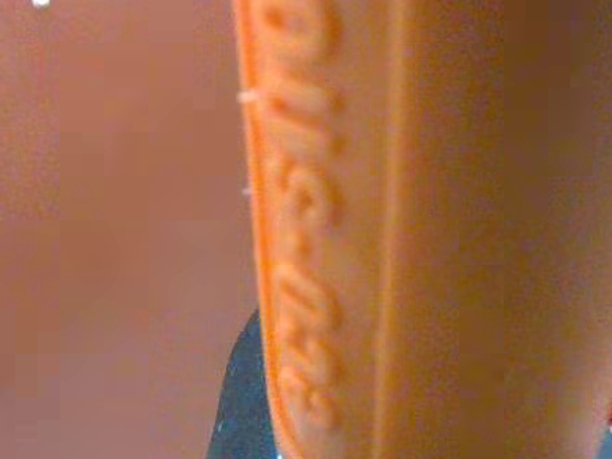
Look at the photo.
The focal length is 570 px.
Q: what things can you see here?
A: an orange plastic-looking part, a brownish surface, something dark
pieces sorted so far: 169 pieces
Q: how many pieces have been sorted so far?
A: 169 pieces
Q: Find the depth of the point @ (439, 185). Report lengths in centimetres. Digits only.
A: 4.8
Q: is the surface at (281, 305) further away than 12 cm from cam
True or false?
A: False.
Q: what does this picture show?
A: it's a blurry close-up of an orange piece with raised characters on it, in front of a reddish-brown surface and a dark shape.
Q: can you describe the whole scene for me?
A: an orange part with raised lettering along it fills much of the view, very close to the camera and blurry. behind it on the left is a plain reddish-brown surface. a dark, blue-grey shape with a curved edge pokes out near the bottom.
